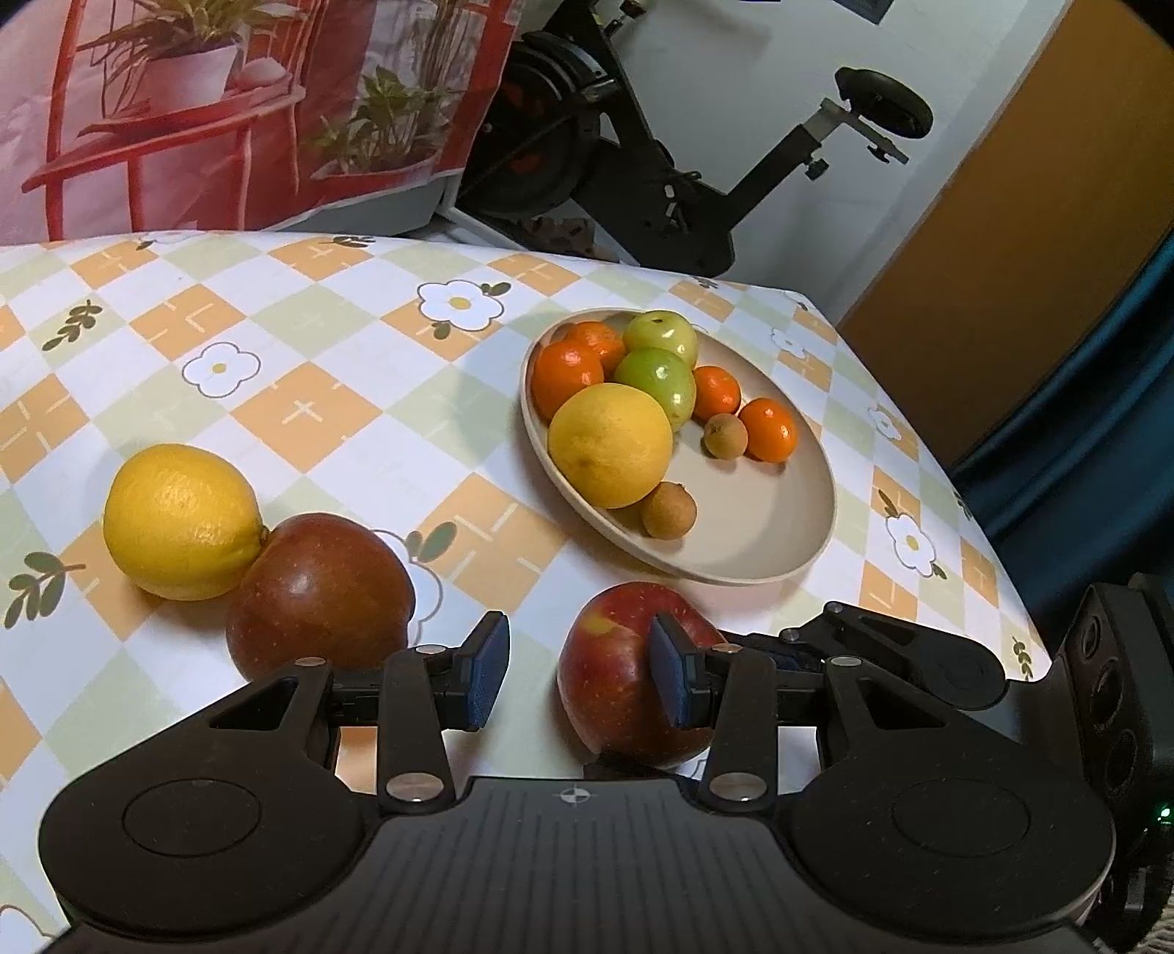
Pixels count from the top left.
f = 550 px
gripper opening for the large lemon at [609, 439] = 5 cm
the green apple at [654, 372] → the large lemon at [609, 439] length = 7 cm
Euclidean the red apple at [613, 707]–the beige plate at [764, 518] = 19 cm
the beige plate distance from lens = 31 cm
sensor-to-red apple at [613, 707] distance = 15 cm
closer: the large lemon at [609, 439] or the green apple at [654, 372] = the large lemon
